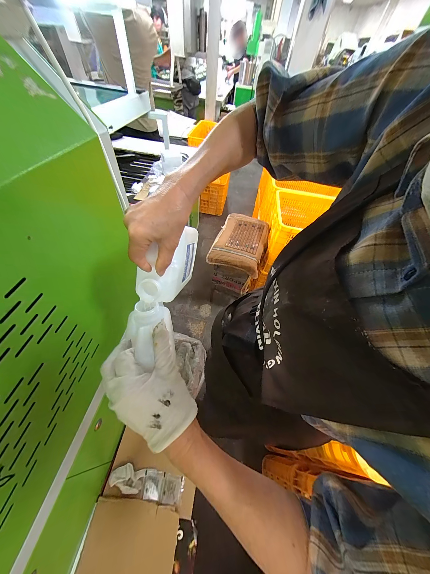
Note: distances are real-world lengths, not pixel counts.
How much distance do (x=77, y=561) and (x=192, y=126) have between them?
10.273 feet

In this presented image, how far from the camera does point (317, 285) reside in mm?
168

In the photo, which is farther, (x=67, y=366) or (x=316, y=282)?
(x=67, y=366)

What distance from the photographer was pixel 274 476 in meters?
0.845

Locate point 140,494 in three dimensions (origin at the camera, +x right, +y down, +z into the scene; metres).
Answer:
(-0.244, 0.679, 0.614)

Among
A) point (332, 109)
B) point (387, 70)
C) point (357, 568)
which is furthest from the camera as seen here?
point (332, 109)

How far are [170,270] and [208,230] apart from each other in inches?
85.32

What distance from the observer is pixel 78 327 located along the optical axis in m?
0.325

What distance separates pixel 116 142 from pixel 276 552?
207.7 cm

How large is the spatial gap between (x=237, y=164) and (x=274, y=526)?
17.16 inches

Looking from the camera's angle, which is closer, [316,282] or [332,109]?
[316,282]

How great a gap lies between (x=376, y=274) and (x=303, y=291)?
58 mm

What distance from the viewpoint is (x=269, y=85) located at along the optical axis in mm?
231

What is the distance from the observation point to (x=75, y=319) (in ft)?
1.035

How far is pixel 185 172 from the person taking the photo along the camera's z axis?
24.1 centimetres

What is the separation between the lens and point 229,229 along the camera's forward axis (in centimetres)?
122.1

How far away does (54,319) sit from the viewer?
274 mm

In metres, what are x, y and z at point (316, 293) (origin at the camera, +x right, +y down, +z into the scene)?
(0.092, 0.006, 0.168)

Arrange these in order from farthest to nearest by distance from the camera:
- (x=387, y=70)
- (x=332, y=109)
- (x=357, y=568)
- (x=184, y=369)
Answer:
1. (x=184, y=369)
2. (x=332, y=109)
3. (x=387, y=70)
4. (x=357, y=568)

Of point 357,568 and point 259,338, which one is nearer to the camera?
point 357,568

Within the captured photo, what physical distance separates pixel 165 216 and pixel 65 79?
30.0cm

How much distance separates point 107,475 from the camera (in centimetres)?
62.3

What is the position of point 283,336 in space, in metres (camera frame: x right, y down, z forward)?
(0.080, 0.058, 0.220)
